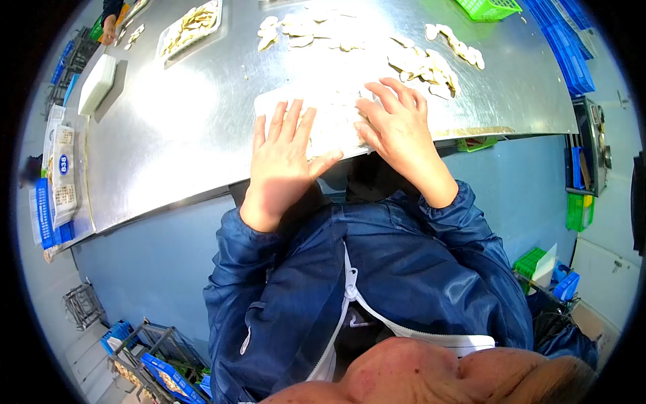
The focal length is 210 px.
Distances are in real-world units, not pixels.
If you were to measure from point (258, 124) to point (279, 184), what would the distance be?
113mm

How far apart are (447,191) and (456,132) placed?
0.521ft

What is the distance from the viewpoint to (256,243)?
267 millimetres

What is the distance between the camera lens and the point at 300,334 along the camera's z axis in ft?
0.407

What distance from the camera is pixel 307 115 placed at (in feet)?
0.985

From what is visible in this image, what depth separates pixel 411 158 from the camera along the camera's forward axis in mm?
257

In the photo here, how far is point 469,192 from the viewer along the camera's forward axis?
26.8 centimetres

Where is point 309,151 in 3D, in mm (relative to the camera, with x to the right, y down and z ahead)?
(-42, -84, 333)

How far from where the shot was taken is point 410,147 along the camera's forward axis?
0.833ft

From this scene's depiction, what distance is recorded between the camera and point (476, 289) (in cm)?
15.7

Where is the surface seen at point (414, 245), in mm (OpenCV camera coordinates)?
(89, 47, 216)

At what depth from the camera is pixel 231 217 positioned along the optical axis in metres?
0.281

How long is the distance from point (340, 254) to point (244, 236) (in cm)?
13.8

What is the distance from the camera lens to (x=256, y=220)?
267 mm

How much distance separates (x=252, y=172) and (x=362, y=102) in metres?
0.194

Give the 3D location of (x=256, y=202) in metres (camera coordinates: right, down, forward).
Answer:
(-0.105, -0.001, 0.264)

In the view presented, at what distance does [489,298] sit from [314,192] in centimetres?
39.6
